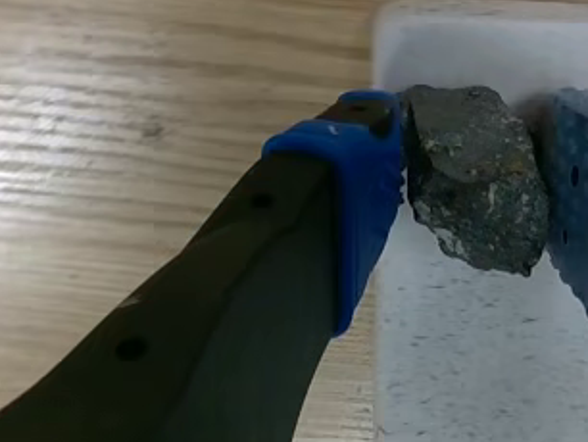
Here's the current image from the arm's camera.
Does the streak plate at column 554, row 394 have to move left or right to be centred horizontally in the picture?
left
How do I get the streak plate at column 554, row 394 to the location of the mineral at column 473, row 168? Answer in camera directions: left/right, up/down, forward/back. (Unit: centimetres)
1.6 cm left; 4.2 cm up; 1.7 cm back
Does the mineral span more than 0.9 cm in width?
yes
